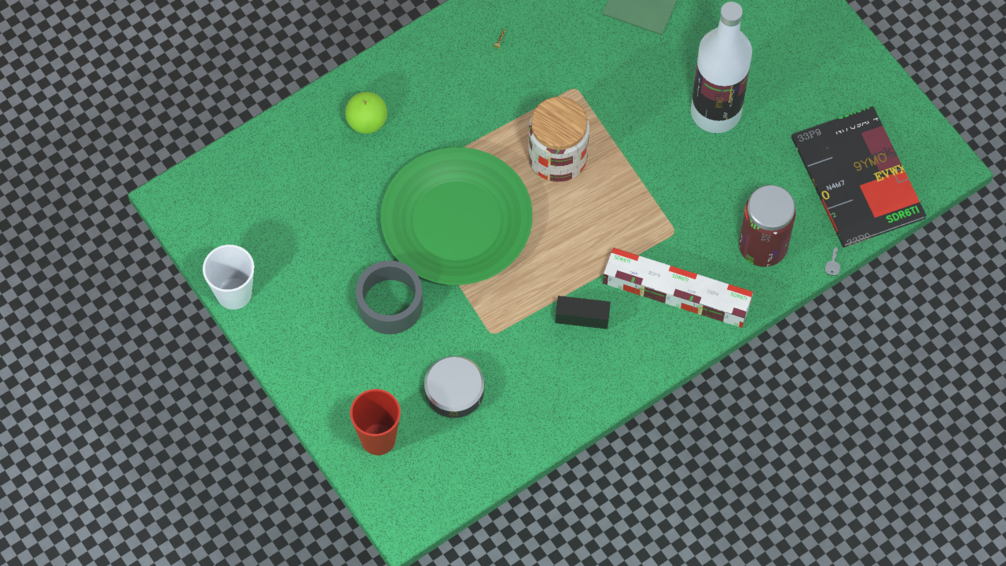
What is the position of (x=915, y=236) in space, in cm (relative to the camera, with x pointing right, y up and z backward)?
(74.4, 8.4, -495.9)

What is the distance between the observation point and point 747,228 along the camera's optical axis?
390.6cm

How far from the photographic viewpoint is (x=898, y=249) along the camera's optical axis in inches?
194.84

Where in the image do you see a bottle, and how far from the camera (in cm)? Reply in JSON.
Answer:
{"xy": [721, 73], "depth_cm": 390.4}

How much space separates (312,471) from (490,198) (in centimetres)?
93.2

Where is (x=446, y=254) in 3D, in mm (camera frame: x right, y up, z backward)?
(-82, 42, -3991)

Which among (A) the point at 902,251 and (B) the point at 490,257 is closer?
(B) the point at 490,257

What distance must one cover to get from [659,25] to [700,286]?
44.8cm

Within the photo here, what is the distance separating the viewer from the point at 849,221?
4005 mm

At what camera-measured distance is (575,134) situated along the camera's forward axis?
3942mm

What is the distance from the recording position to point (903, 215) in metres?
4.009

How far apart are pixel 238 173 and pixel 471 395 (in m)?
0.503

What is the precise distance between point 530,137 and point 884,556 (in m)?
1.183

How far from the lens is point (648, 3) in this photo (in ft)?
13.642

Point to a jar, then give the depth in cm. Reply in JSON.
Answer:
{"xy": [558, 139], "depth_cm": 393.9}

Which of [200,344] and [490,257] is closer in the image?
[490,257]

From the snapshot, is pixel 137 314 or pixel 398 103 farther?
pixel 137 314

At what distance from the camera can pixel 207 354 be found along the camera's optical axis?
486.7cm

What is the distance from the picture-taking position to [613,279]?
3950mm
